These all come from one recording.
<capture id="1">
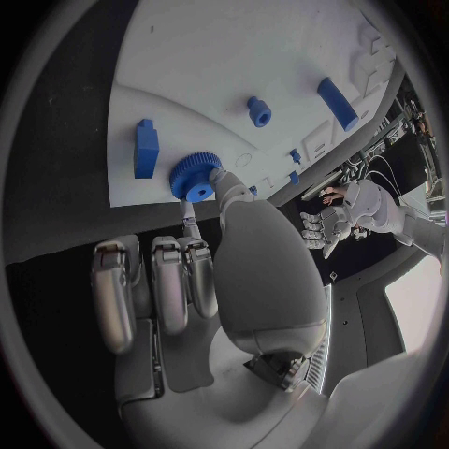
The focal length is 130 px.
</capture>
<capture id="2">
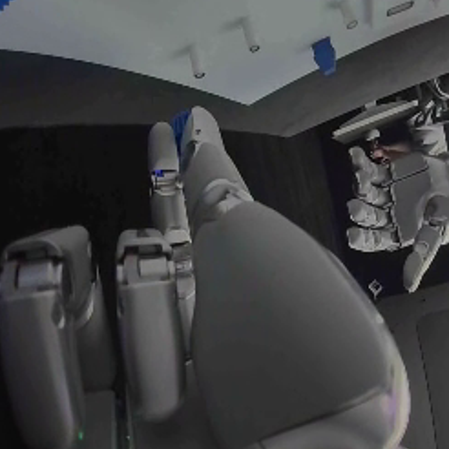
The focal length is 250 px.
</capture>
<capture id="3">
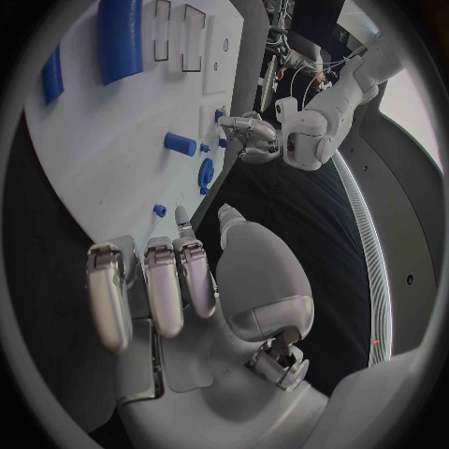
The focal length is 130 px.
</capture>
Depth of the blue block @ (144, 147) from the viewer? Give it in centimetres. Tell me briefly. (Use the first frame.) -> 5.7 cm, roughly.
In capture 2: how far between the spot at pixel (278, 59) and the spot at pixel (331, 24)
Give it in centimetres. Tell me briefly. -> Straight line: 6.0 cm.
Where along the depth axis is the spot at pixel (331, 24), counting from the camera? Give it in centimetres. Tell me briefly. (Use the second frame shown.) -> Depth: 17.1 cm.
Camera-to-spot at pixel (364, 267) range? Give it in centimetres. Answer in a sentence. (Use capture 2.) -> The spot at pixel (364, 267) sits about 285.6 cm away.
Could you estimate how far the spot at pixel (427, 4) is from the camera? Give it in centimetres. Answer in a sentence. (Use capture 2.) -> I'd estimate 13.6 cm.
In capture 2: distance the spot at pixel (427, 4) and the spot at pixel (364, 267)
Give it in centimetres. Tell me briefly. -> ~322.8 cm
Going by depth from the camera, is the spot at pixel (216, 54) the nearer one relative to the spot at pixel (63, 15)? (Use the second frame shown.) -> no
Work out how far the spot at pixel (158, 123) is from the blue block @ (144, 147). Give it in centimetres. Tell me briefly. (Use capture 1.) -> approx 2.5 cm
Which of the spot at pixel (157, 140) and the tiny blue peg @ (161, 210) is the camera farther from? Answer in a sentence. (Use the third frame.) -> The tiny blue peg @ (161, 210), it's more distant.
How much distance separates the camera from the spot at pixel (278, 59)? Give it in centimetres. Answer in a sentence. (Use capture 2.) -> It's about 21.7 cm away.
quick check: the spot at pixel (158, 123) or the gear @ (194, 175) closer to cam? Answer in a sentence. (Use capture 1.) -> The spot at pixel (158, 123) is nearer.
